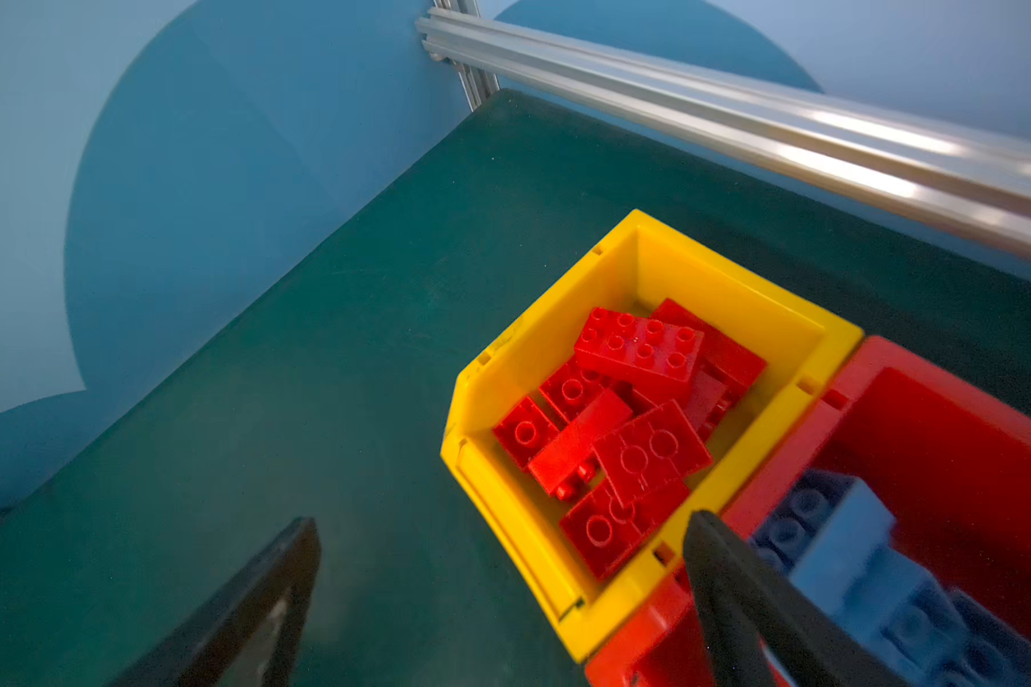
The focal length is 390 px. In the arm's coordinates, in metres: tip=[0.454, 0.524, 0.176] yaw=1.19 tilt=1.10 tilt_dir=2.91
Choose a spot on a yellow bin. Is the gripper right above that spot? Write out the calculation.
Yellow bin: at (535, 536)
Going straight down, the gripper lands at: (550, 573)
Gap right in the image ~ -0.006 m
Gap up in the image ~ 0.016 m
Image right, in the arm's axes = (cos(yaw), sin(yaw)) = (cos(1.19), sin(1.19)) = (0.372, 0.928)
Image up, in the arm's axes = (-sin(yaw), cos(yaw)) = (-0.928, 0.372)
Move = gap right * image right + gap up * image up = -0.006 * (0.372, 0.928) + 0.016 * (-0.928, 0.372) = (-0.017, 0.000) m
Target = tip + move = (0.454, 0.524) + (-0.017, 0.000) = (0.437, 0.524) m
Distance to move = sqrt((-0.017)**2 + 0.000**2) = 0.017 m
Lined up (within 0.02 m)? 0.017 < 0.02, so yes
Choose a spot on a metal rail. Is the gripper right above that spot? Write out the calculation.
Metal rail: at (769, 130)
Going straight down, the gripper lands at: (550, 573)
Gap right in the image ~ 0.164 m
Gap up in the image ~ 0.212 m
Image right, in the arm's axes = (cos(yaw), sin(yaw)) = (cos(1.19), sin(1.19)) = (0.372, 0.928)
Image up, in the arm's axes = (-sin(yaw), cos(yaw)) = (-0.928, 0.372)
Move = gap right * image right + gap up * image up = 0.164 * (0.372, 0.928) + 0.212 * (-0.928, 0.372) = (-0.136, 0.231) m
Target = tip + move = (0.454, 0.524) + (-0.136, 0.231) = (0.318, 0.755) m
Distance to move = sqrt((-0.136)**2 + 0.231**2) = 0.268 m
Lined up (within 0.02 m)? 0.268 >= 0.02, so no
